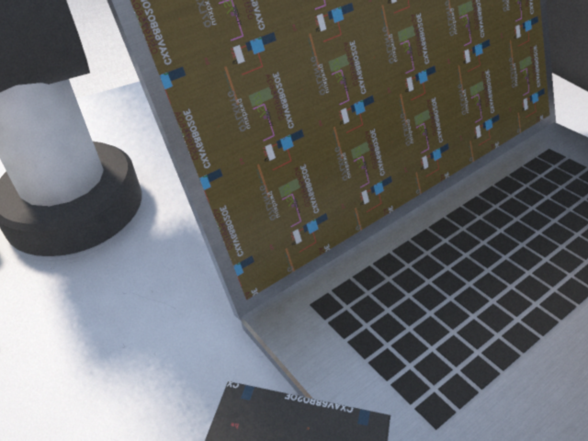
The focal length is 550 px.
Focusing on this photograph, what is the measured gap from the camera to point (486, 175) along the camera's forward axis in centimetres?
44.9

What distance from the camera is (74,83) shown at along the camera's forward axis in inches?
80.18

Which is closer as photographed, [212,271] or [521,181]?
[212,271]

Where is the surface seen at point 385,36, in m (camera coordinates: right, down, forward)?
(0.062, -0.126, 0.373)

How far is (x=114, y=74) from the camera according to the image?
206.5cm

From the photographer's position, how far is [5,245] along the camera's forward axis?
44.3 cm

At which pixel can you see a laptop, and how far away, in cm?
(422, 215), 42.0 cm

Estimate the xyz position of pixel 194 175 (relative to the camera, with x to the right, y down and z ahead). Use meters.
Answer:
(-0.058, -0.026, 0.320)

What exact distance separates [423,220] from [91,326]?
0.25 metres

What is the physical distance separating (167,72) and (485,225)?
252 mm

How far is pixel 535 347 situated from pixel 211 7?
27.4cm

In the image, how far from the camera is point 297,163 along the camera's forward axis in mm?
357

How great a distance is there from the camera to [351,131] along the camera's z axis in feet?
1.23

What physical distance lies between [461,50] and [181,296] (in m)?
0.28

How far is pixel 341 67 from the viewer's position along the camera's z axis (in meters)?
0.36

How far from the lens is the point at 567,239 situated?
39.0 cm
